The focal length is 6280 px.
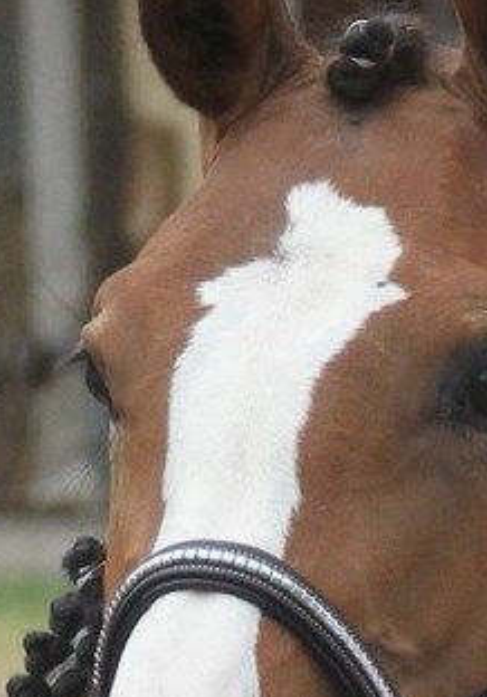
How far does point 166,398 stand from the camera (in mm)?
5138

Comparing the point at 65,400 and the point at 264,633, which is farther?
the point at 65,400

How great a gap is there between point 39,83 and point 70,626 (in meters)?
24.8

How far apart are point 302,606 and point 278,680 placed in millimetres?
67

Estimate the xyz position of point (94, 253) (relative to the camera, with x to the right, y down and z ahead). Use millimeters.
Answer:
(-702, -448, 29712)

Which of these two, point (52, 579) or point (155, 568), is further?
point (52, 579)

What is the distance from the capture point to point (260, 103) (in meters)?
5.76

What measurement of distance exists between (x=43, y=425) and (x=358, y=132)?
25.2 meters

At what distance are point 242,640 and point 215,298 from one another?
47cm

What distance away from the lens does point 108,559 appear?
5.39m

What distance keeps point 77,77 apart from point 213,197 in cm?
2486

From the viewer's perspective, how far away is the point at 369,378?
16.8 ft

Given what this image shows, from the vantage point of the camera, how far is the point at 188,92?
5846mm

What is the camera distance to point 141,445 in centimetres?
518

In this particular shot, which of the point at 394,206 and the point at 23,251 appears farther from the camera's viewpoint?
the point at 23,251

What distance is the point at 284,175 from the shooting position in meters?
5.45

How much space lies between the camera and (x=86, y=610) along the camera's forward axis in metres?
5.77

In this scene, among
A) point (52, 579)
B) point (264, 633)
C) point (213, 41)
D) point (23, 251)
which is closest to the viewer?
point (264, 633)

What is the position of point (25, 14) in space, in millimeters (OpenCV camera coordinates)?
(-1063, -1630, 30722)

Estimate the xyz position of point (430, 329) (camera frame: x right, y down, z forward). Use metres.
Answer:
(0.15, -0.02, 5.20)

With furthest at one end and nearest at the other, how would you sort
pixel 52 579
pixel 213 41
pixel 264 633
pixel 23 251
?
pixel 23 251
pixel 52 579
pixel 213 41
pixel 264 633

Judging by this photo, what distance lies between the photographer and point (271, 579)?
489cm

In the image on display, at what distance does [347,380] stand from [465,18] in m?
0.62
